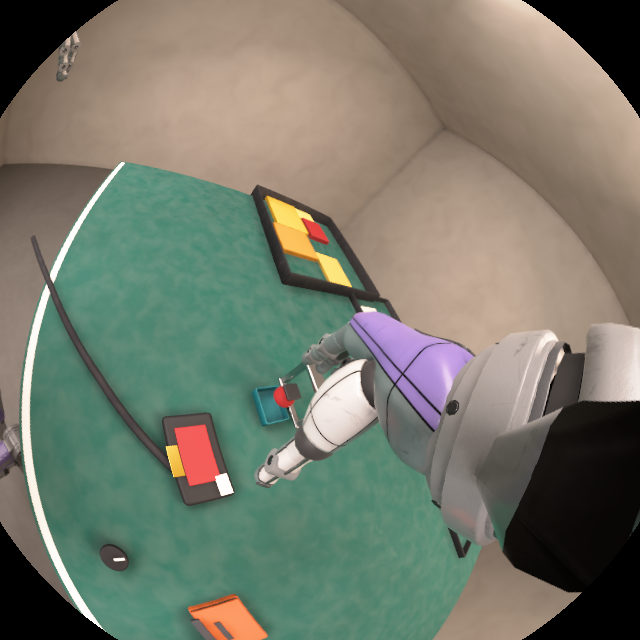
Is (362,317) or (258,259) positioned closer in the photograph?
(362,317)

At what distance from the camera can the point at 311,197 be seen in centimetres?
279.6

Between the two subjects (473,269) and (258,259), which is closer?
(258,259)

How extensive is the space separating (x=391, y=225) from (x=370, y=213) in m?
0.457

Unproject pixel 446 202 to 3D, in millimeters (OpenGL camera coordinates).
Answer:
(1579, 1467, -2282)

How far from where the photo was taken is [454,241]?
224.3 cm

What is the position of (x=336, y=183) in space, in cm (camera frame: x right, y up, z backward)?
(22.4, 185.3, -271.2)

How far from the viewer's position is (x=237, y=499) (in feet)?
0.928

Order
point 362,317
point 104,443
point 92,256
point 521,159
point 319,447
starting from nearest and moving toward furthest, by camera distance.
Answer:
point 319,447, point 362,317, point 104,443, point 92,256, point 521,159

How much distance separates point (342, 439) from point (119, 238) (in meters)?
0.647

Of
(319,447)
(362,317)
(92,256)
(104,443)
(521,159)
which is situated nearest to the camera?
(319,447)

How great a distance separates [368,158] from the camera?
2.471m

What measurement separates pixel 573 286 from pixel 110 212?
3.214 m

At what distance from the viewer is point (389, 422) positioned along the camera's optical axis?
6.7 cm

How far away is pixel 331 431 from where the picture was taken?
8.9 cm

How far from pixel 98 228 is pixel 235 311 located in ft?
1.494

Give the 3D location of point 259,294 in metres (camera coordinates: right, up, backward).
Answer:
(-0.167, 0.070, -0.612)

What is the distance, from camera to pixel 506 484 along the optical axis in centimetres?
1.2

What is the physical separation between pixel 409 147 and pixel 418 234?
137.1cm

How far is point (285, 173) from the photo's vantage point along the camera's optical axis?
234.5 cm

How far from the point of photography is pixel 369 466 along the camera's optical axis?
0.491 metres

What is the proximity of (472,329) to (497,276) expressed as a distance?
2.121ft

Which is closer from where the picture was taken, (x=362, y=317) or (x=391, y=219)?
(x=362, y=317)
